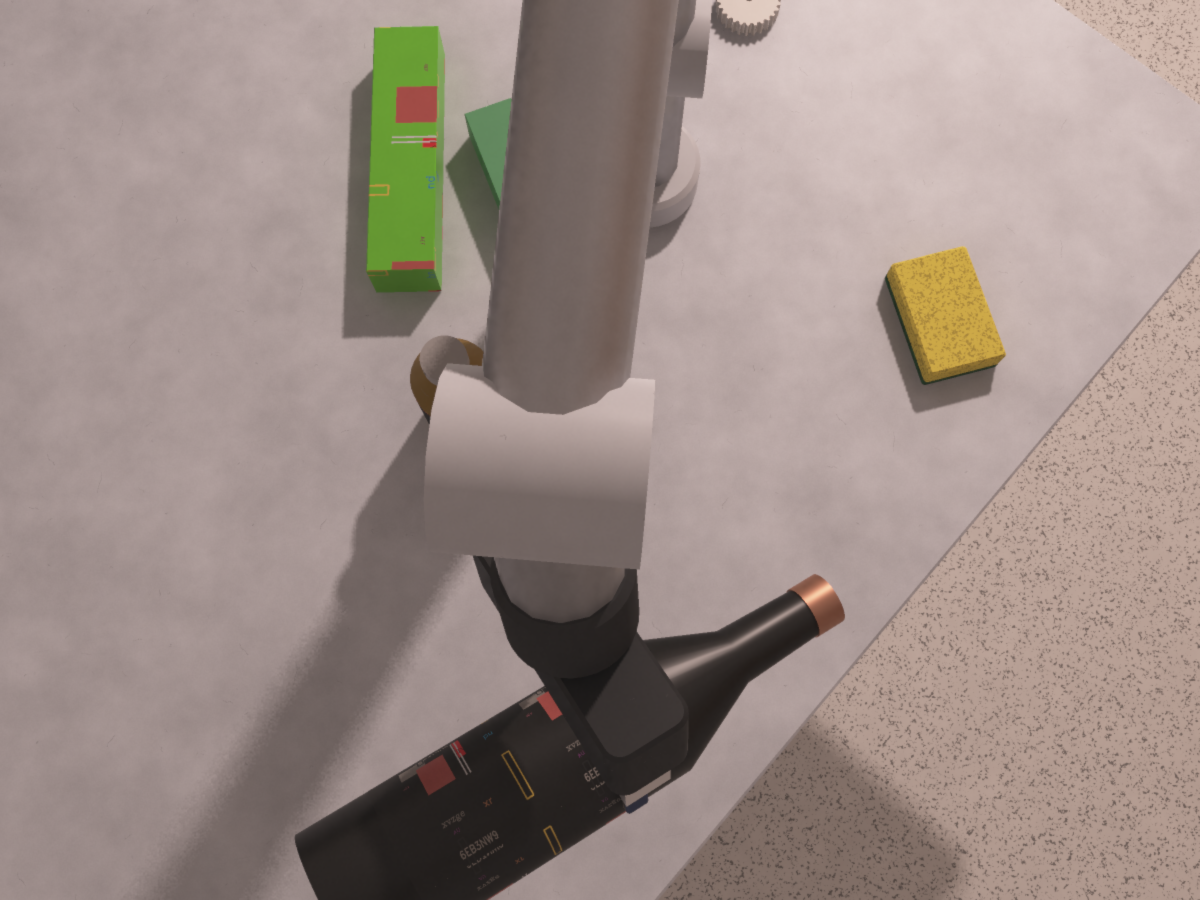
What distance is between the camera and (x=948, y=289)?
33.58 inches

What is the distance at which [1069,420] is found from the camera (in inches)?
63.66

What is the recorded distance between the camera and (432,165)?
86.4cm

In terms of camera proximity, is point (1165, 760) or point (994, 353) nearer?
point (994, 353)

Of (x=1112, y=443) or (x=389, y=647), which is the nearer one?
(x=389, y=647)

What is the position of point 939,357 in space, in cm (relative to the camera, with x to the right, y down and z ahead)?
(24.2, -6.6, 84.0)

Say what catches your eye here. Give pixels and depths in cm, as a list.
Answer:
- bottle (534, 774): 56.7 cm

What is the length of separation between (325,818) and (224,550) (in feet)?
1.006

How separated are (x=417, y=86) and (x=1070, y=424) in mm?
1099

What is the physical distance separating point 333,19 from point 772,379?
45.6 centimetres

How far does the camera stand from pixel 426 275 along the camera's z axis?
0.852 metres

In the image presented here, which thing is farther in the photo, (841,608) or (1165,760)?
(1165,760)

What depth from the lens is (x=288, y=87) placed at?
92.7 cm

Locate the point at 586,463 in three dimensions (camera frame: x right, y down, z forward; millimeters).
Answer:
(-4, 4, 350)

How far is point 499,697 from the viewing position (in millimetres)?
805

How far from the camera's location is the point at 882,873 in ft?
4.816

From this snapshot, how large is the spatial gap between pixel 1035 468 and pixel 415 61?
1.070 m

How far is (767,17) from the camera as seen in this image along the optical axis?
0.925m
